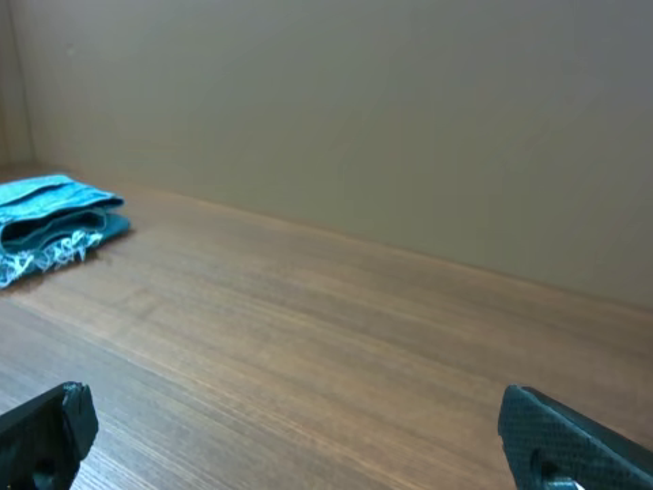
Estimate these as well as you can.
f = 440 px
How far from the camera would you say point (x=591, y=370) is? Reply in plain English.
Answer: Measured from the camera, point (x=591, y=370) is 43.3 centimetres away.
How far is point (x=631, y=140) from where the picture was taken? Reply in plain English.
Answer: The camera is separated from point (x=631, y=140) by 49.6 centimetres.
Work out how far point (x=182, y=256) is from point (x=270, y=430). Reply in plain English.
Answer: The real-world distance between point (x=182, y=256) and point (x=270, y=430) is approximately 31.2 centimetres.
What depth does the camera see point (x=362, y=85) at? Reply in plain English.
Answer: The picture puts point (x=362, y=85) at a depth of 59.1 centimetres.
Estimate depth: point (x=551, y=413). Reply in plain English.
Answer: From the look of it, point (x=551, y=413) is 8.1 centimetres from the camera.
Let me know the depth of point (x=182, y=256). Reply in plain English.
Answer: From where the picture was taken, point (x=182, y=256) is about 57.3 centimetres away.
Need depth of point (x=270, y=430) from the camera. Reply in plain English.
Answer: Point (x=270, y=430) is at a depth of 32.8 centimetres.
